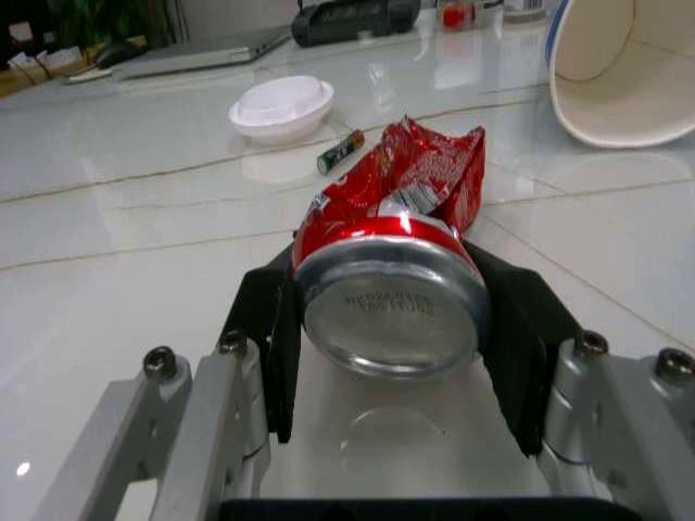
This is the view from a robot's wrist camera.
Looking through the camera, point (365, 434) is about 11 cm away.
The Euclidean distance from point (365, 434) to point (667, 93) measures 25 cm.
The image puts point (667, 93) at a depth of 22 cm.
